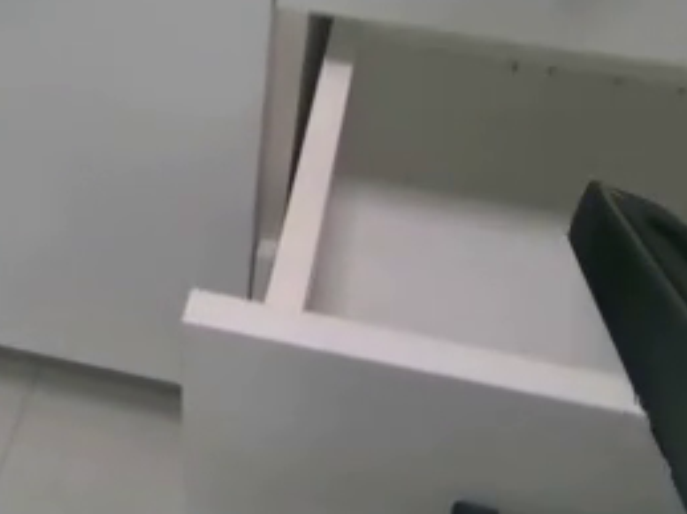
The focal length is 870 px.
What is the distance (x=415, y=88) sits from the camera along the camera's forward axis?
27.00 inches

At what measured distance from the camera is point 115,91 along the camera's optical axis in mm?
491

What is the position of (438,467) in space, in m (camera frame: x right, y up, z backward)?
(0.038, -0.090, -0.375)

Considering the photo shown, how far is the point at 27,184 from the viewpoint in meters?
0.558

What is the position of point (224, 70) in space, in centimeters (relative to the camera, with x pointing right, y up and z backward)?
(-6.8, 10.4, -47.2)

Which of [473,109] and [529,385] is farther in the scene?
[473,109]

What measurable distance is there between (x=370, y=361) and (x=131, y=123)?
255 mm

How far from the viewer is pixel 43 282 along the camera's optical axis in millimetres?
641

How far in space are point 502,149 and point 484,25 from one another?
0.223 metres

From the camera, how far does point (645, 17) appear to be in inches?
16.69

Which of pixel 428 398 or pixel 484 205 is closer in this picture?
pixel 428 398

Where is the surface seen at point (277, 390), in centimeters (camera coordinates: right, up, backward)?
(-2.9, -5.5, -35.2)

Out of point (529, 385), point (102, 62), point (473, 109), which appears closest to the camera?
point (529, 385)

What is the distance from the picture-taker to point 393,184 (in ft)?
2.013

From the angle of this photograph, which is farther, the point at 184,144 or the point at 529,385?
the point at 184,144

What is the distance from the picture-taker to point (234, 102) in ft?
1.599

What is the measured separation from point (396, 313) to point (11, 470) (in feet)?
1.396

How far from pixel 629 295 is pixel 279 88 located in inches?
15.07

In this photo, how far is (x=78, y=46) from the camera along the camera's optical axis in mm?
469

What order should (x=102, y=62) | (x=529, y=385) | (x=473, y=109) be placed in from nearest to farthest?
(x=529, y=385)
(x=102, y=62)
(x=473, y=109)

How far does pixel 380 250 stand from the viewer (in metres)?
0.570

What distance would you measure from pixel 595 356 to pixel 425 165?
17.5 cm

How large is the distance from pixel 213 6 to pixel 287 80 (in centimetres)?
6.1
